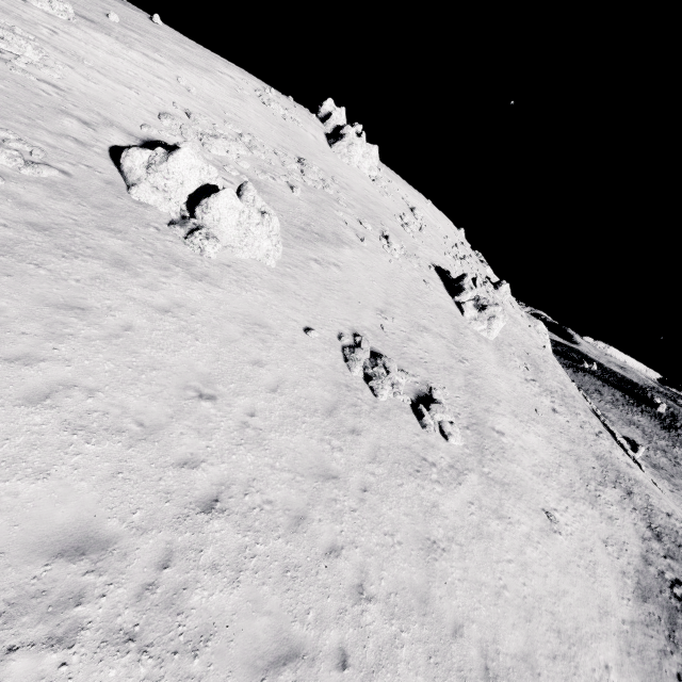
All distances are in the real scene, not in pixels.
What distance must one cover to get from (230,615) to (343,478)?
460 centimetres

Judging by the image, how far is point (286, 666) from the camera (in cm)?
638

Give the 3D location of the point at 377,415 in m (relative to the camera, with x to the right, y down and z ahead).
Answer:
(1.47, 2.95, 13.60)

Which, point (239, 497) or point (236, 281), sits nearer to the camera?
point (239, 497)

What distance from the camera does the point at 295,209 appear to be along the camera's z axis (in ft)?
73.3

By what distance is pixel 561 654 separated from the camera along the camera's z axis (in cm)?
1076

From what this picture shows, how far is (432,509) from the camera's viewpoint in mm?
11781

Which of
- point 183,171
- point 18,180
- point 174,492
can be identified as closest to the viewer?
point 174,492

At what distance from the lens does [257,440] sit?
9.47 meters

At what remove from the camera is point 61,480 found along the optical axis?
636 centimetres

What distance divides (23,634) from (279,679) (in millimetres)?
4154

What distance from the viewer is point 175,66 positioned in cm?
2566

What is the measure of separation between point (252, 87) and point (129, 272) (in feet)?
103

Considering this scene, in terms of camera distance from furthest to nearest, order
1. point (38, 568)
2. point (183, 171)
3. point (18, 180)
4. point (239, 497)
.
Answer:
point (183, 171) → point (18, 180) → point (239, 497) → point (38, 568)

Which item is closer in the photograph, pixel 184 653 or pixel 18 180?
pixel 184 653

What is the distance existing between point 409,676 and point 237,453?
6.32m

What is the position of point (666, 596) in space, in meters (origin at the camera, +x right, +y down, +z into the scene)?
(15.96, 12.51, 16.72)

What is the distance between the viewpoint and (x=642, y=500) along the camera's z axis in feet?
79.4

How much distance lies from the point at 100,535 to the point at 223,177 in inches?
729

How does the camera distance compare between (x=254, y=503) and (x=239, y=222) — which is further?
(x=239, y=222)

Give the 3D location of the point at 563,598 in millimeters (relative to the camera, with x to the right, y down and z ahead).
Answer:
(8353, 9675, 12820)

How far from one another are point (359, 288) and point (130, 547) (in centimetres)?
1678

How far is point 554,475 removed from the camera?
2008cm
